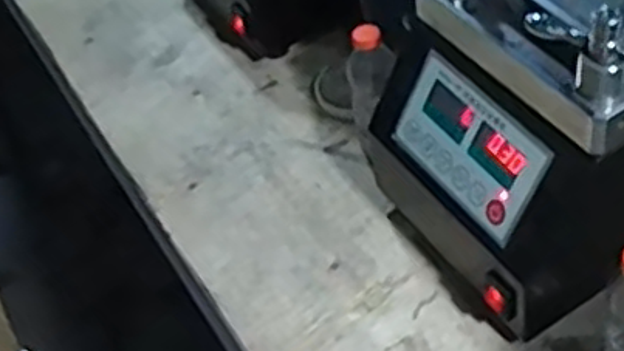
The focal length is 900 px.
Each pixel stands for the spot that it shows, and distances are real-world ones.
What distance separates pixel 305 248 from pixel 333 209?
5.2cm

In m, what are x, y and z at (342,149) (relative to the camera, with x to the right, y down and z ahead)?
(0.033, -0.027, 0.940)

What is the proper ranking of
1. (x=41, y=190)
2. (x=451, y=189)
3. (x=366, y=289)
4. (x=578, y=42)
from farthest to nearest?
(x=41, y=190) > (x=366, y=289) > (x=451, y=189) > (x=578, y=42)

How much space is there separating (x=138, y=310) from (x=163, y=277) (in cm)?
6.7

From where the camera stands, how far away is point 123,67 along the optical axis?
1.099 meters

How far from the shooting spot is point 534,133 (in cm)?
65.6

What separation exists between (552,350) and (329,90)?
15.34 inches

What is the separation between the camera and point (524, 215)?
659 mm

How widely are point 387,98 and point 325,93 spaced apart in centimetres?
21.0

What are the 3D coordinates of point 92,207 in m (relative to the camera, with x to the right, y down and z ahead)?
(-0.455, 0.067, 1.984)

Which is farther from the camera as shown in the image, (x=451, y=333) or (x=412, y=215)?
(x=412, y=215)

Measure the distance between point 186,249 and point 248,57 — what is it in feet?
0.896

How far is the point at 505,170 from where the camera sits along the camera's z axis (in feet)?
2.211

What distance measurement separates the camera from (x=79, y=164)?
6.303 ft

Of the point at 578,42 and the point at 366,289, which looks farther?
the point at 366,289

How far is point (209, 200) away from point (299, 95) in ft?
0.551

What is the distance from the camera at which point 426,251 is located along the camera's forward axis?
2.748ft

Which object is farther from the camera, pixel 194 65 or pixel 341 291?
pixel 194 65

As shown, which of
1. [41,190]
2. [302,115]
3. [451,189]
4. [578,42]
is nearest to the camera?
[578,42]

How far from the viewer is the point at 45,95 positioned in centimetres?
179.0

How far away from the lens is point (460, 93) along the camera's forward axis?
28.08 inches

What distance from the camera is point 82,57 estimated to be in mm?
1154

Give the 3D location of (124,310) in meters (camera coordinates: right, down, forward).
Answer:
(-0.317, 0.231, 1.628)
